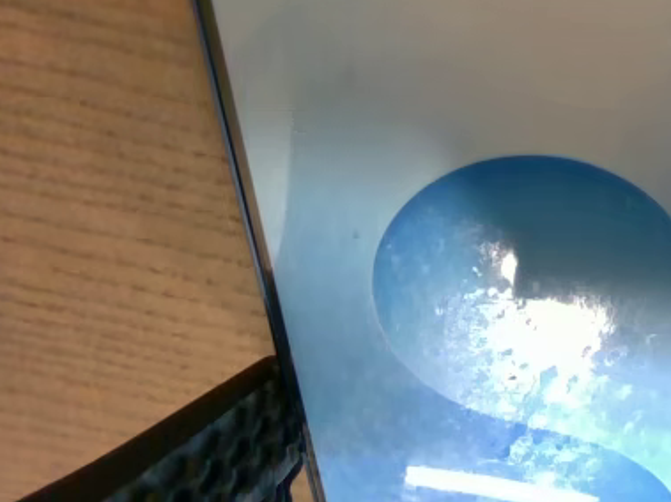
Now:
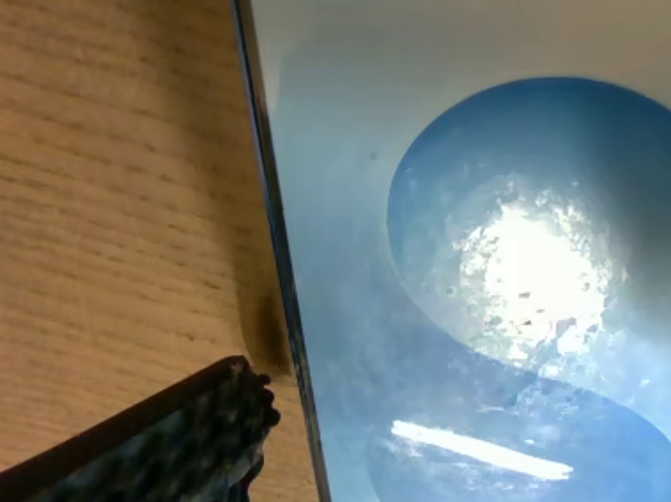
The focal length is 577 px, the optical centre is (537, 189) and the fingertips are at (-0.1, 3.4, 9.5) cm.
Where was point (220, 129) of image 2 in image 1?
[214, 249]
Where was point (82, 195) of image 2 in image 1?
[94, 313]
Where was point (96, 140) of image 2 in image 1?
[105, 266]
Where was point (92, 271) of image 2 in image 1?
[105, 379]
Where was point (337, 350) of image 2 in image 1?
[335, 416]
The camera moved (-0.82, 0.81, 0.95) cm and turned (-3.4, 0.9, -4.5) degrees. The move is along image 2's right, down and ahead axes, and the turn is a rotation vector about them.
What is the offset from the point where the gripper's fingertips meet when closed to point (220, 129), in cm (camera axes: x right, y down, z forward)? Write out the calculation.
In image 1: (214, 249)
Lens distortion: small
Without the rotation = (214, 249) rotated by (3.4, -0.9, 4.5) degrees = (201, 189)
Disparity in y = 189 - 129 = 60 px
Pixels from centre = 189 - 189 = 0 px
Depth = (focal length * move down - pixels from centre * move ahead) / disparity = (577 * 0.81 - 0 * 0.95) / 60 = (467.37 - 0) / 60 = 467.37 / 60 = 7.8 cm
Right of the camera = (x - centre x) * depth / focal length = (220 - 537) * 7.8 / 577 = -4.3 cm
Down from the camera = (y - centre y) * depth / focal length = (129 - 189) * 7.8 / 577 = -0.8 cm
From the fingertips = (right, down, depth) - fingertips = (-4.3, -0.8, 7.8) - (-0.1, 3.4, 9.5) = (-4.2, -4.2, -1.7) cm
Between the fingers? no
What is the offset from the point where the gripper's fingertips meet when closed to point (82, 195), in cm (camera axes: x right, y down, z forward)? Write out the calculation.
In image 1: (94, 313)
Lens distortion: small
Without the rotation = (94, 313) rotated by (3.4, -0.9, 4.5) degrees = (77, 244)
Disparity in y = 244 - 195 = 49 px
Pixels from centre = 244 - 189 = 55 px
Depth = (focal length * move down - pixels from centre * move ahead) / disparity = (577 * 0.81 - 55 * 0.95) / 49 = (467.37 - 52.25) / 49 = 415.12 / 49 = 8.5 cm
Right of the camera = (x - centre x) * depth / focal length = (82 - 537) * 8.5 / 577 = -6.7 cm
Down from the camera = (y - centre y) * depth / focal length = (195 - 189) * 8.5 / 577 = 0.1 cm
From the fingertips = (right, down, depth) - fingertips = (-6.7, 0.1, 8.5) - (-0.1, 3.4, 9.5) = (-6.6, -3.3, -1.0) cm
Between the fingers? no
